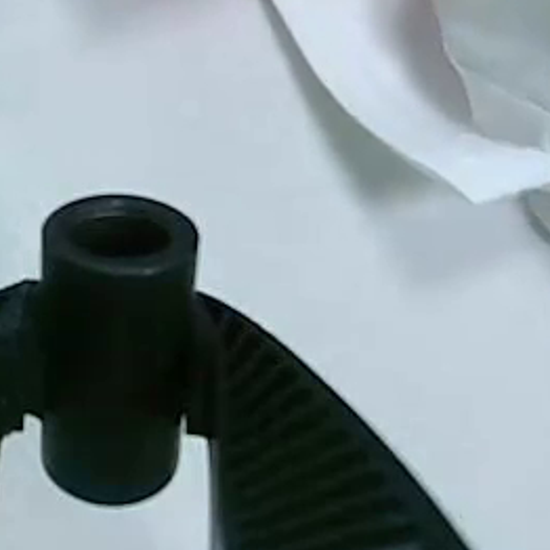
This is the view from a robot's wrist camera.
(1) Pushing the black sleeve near (118, 414) from its left side in the image, would it travel toward the edge or the middle of the photo? Return JSON.
Solution: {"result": "the middle"}
(2) Would the black sleeve near (118, 414) be cut away before the middle if you cropped the photo bit by bit from its left side? Return JSON.
Solution: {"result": "yes"}
